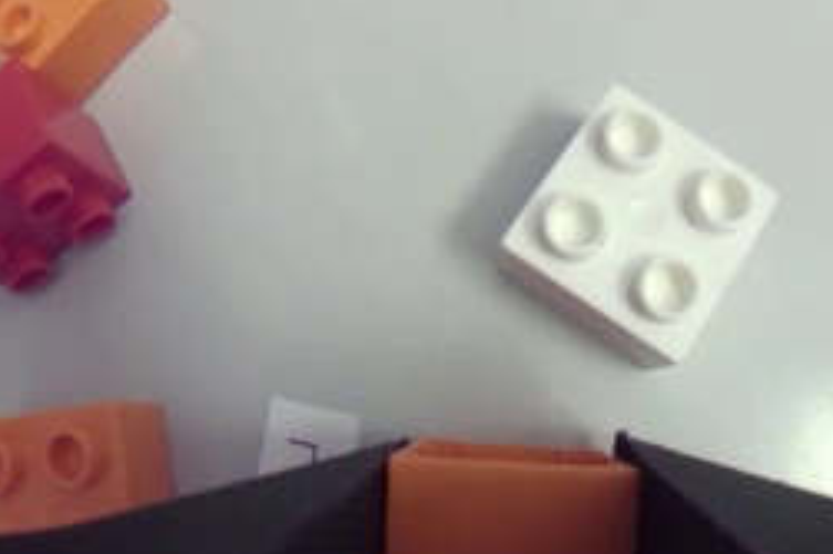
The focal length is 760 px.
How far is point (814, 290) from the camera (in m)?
0.13
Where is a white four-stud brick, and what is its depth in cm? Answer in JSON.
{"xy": [642, 223], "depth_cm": 11.0}
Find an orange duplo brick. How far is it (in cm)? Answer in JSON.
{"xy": [512, 535], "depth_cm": 8.5}
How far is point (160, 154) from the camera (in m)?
0.13
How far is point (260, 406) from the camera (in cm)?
12.0
